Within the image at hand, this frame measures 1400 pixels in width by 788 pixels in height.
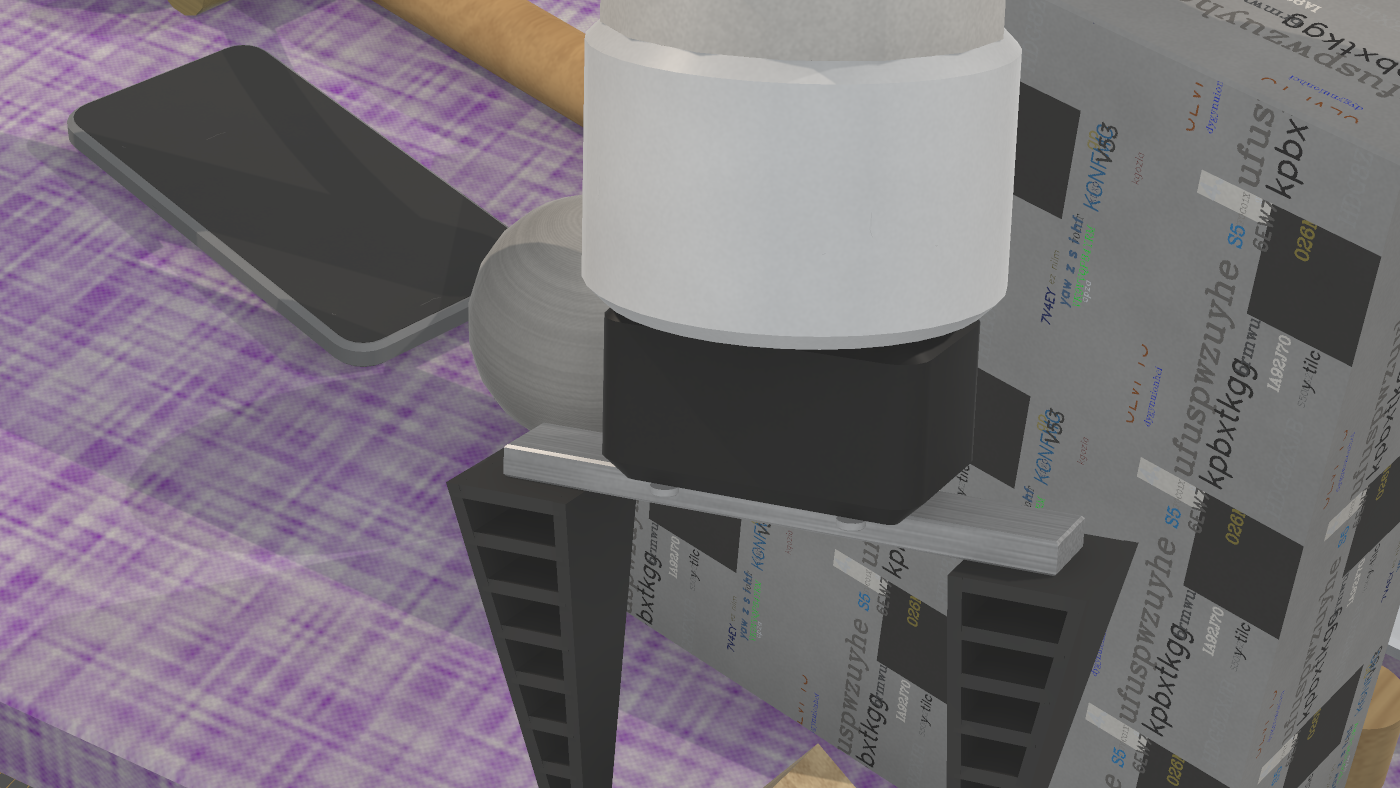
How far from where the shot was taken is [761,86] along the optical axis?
42.4cm

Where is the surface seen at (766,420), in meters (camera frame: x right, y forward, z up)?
(0.011, 0.459, -0.004)

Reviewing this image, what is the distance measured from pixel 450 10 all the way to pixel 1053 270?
369 mm

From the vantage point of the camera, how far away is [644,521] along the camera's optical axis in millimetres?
674

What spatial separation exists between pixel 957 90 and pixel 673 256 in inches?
2.00

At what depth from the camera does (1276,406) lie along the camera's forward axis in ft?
1.722

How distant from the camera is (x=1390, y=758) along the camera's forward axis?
2.165 feet

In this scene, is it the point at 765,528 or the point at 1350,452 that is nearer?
the point at 1350,452

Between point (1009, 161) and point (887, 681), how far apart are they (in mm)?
216

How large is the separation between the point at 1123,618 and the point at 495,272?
0.209 metres

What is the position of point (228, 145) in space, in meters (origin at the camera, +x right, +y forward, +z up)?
(-0.139, 0.828, 0.073)

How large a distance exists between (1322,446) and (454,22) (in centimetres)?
41.7

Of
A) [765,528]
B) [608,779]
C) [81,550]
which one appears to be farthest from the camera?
[81,550]

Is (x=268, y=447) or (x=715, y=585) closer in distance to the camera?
(x=715, y=585)

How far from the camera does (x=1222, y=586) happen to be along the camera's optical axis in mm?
556

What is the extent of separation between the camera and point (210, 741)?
655mm

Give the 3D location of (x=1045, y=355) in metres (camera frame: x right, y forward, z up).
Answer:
(0.069, 0.559, 0.008)

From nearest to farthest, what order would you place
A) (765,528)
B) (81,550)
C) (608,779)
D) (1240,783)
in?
(608,779), (1240,783), (765,528), (81,550)

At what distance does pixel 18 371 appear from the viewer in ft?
2.477

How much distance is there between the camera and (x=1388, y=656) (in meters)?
0.702

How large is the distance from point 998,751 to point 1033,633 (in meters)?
0.029

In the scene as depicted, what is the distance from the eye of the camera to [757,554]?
25.61 inches
